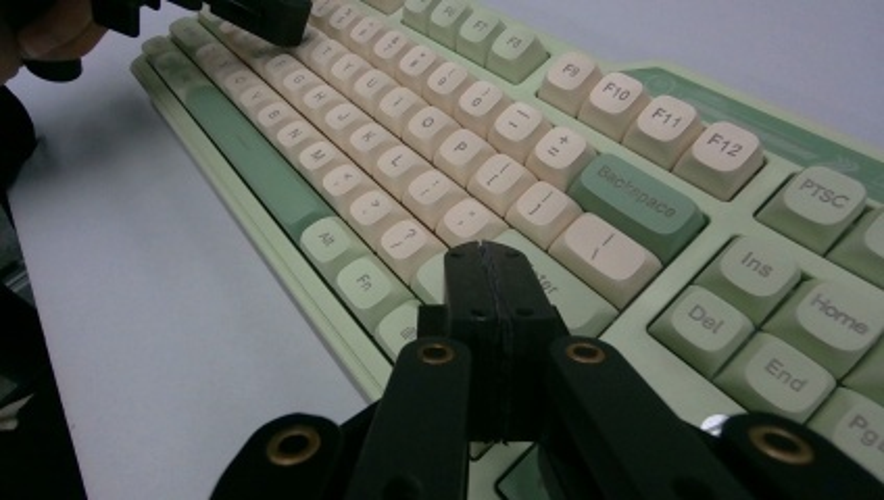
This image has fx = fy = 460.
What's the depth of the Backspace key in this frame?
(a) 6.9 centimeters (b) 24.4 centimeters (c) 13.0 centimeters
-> c
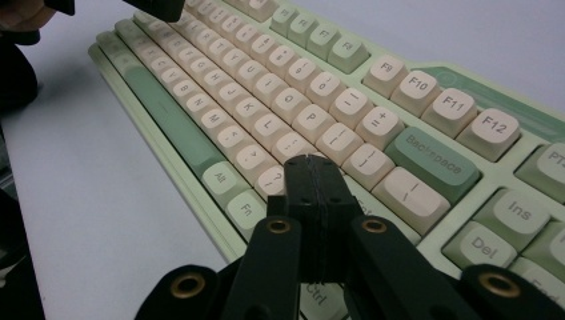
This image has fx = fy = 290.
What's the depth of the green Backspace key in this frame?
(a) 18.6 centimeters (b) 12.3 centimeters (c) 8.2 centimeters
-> b
